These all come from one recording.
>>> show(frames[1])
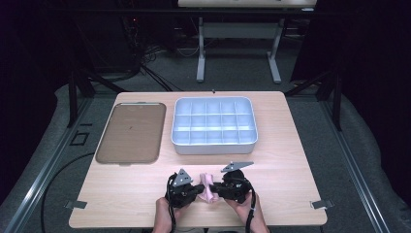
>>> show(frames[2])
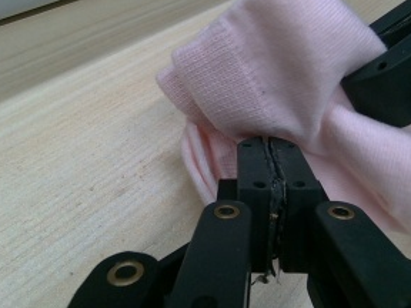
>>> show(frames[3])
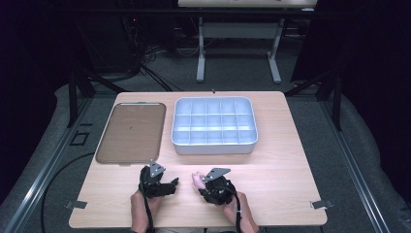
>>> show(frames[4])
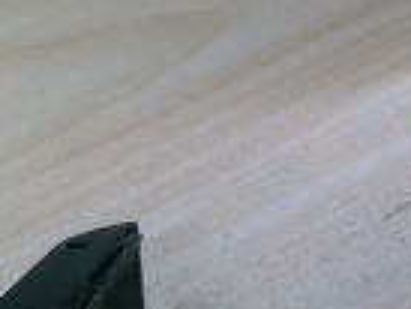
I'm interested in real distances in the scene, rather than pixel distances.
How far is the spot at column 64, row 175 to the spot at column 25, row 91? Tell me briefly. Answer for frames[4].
2.4 centimeters or so.

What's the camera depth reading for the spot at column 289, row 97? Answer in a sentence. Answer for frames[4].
It's roughly 13.3 centimeters from the lens.

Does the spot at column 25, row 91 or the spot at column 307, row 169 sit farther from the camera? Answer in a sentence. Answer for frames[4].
The farther one is the spot at column 25, row 91.

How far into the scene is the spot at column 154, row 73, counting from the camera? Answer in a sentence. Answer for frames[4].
I'd say 14.2 centimeters.

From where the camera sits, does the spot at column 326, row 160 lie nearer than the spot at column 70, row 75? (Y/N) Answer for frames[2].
Y

